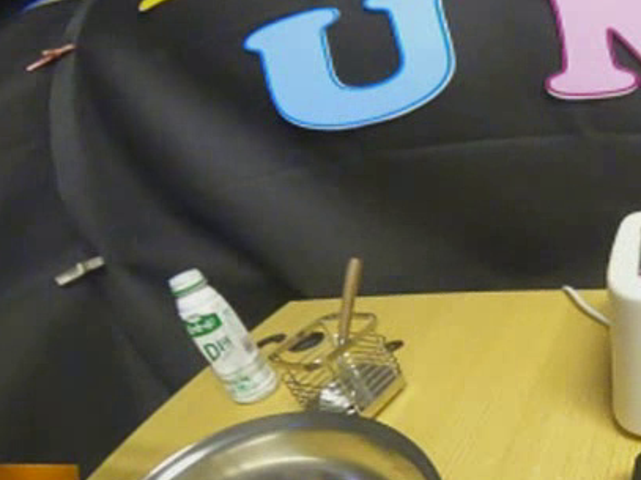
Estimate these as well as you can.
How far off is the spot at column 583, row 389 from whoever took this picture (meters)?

about 0.37 m

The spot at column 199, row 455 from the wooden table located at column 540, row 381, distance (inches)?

about 14 in

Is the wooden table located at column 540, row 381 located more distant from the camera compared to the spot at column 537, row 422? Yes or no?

yes

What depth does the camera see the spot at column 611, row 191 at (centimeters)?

about 60 cm

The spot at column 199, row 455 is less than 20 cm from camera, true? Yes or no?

no

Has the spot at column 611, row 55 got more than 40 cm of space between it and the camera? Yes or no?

yes

